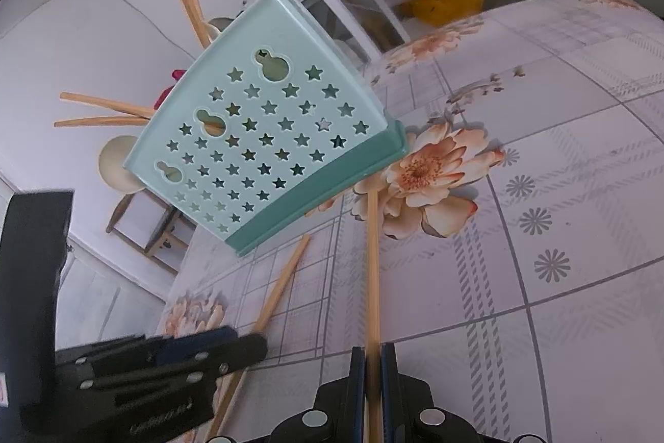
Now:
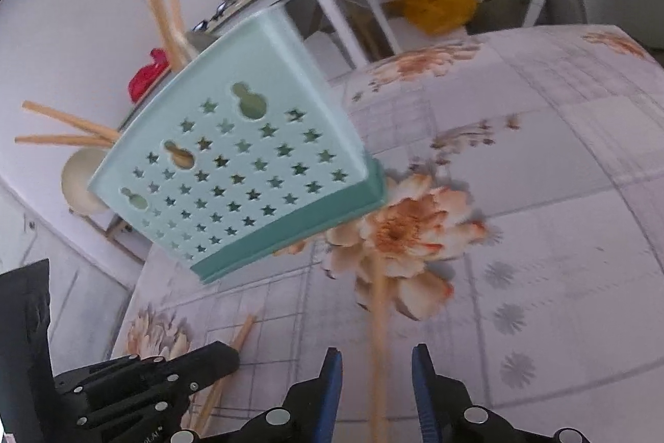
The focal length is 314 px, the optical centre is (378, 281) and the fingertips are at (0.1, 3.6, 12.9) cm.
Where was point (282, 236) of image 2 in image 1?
[312, 195]
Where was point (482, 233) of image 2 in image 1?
[501, 157]
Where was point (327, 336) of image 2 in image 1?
[358, 268]
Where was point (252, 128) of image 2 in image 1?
[276, 90]
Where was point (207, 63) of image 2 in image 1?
[231, 35]
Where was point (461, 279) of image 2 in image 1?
[484, 196]
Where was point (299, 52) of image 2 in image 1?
[312, 21]
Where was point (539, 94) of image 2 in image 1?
[542, 48]
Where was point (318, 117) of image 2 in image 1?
[335, 74]
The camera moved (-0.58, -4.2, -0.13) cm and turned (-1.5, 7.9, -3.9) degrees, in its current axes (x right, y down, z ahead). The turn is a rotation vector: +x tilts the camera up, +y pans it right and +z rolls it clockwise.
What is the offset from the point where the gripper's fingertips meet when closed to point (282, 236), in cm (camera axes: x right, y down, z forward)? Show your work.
Same point in image 1: (312, 195)
Lens distortion: small
Without the rotation = (312, 195) rotated by (1.5, -7.9, 3.9) degrees = (271, 177)
Disparity in y = 177 - 236 = -59 px
Pixels from centre = 177 - 281 = -104 px
Depth = (focal length · move down - pixels from centre · move ahead) / disparity = (314 · (-4.2) - (-104) · (-0.13)) / (-59) = (-1318.8 - 13.52) / (-59) = -1332.32 / (-59) = 22.6 cm
Right of the camera ≈ -7.1 cm
Down from the camera ≈ -3.4 cm
From the fingertips = (right, down, depth) - fingertips = (-7.1, -3.4, 22.6) - (0.1, 3.6, 12.9) = (-7.2, -7.0, 9.7) cm
If I closed now, would that point be between the fingertips? no
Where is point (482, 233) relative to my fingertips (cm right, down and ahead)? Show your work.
Same point in image 1: (501, 157)
Lens distortion: too large to triangulate
Estimated depth ≈ 16.0 cm
Right of the camera ≈ 5.6 cm
Down from the camera ≈ -2.5 cm
From the fingertips = (right, down, depth) - fingertips = (5.6, -2.5, 16.0) - (0.1, 3.6, 12.9) = (5.5, -6.1, 3.1) cm
If I closed now, would that point be between the fingertips? no
